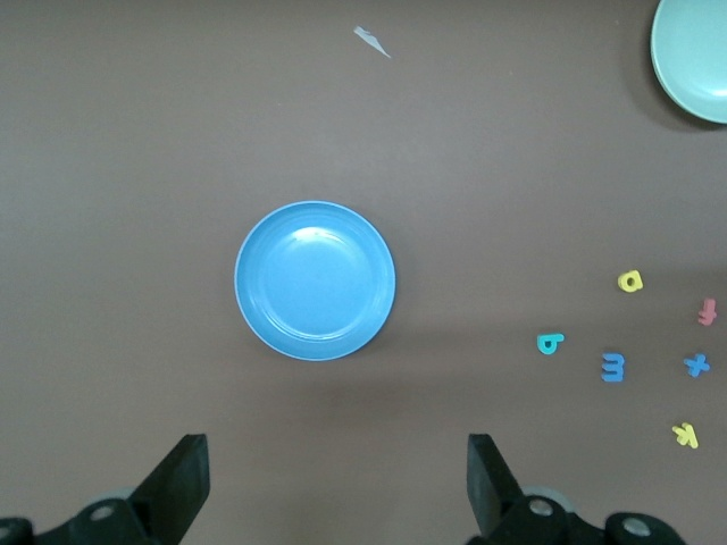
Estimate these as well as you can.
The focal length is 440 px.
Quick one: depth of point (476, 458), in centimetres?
13.6 cm
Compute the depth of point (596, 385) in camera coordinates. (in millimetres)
568 mm
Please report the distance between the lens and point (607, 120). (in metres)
0.531 m
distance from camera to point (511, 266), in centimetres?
55.4 cm
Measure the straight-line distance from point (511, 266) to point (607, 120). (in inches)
8.2 in
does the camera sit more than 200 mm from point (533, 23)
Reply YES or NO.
YES
